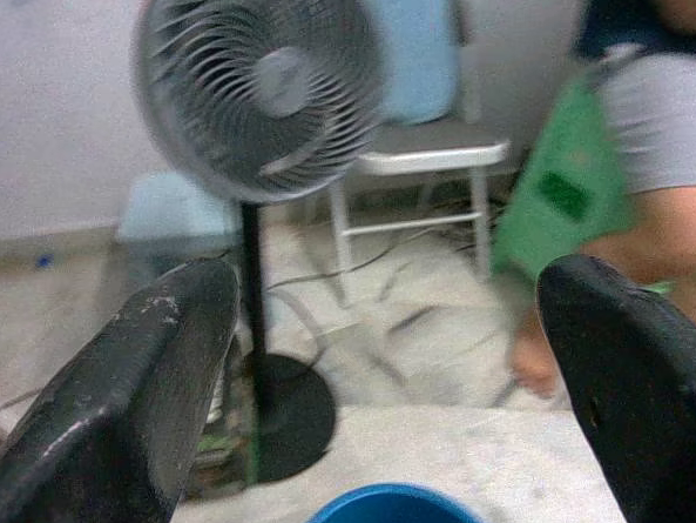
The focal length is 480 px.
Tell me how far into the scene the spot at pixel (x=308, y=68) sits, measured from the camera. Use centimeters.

47.3 cm.

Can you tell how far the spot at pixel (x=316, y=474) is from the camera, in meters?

0.854 m.

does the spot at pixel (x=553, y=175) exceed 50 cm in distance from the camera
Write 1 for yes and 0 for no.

1

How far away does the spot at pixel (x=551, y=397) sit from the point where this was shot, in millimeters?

1002 mm.

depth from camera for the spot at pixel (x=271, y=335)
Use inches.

42.9 in.

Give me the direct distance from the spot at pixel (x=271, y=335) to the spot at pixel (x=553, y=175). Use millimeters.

742 mm.

